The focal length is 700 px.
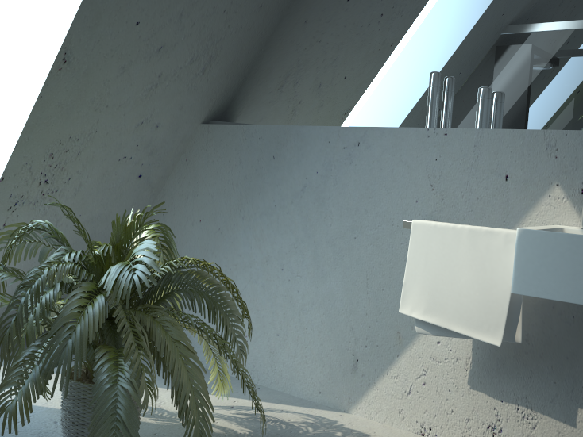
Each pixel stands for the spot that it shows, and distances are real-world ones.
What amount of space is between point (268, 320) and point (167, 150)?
3.27 feet

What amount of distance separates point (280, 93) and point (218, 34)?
419 mm

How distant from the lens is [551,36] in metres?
2.61

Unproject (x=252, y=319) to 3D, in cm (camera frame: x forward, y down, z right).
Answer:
(335, 48, -18)

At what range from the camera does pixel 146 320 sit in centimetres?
221

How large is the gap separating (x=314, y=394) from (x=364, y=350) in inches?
13.8

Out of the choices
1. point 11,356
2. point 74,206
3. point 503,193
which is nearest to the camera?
point 11,356

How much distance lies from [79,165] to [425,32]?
1633 millimetres

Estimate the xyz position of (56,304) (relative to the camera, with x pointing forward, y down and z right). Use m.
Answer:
(2.63, 0.32, -0.88)

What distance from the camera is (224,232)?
3.45 metres

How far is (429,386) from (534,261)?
870 millimetres

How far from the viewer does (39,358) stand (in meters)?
2.05

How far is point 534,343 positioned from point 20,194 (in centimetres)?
222

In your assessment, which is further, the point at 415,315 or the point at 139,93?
the point at 139,93

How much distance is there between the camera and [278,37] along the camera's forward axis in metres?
3.38

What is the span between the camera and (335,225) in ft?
10.0

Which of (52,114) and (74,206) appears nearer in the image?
(52,114)

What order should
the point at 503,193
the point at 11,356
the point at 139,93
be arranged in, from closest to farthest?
the point at 11,356, the point at 503,193, the point at 139,93

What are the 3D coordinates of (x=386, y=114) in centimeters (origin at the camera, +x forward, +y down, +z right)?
(303, -45, 41)

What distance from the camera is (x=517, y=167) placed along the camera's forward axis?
2575 millimetres

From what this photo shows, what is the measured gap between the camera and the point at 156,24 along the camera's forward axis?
2905 mm

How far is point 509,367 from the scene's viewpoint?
260 cm
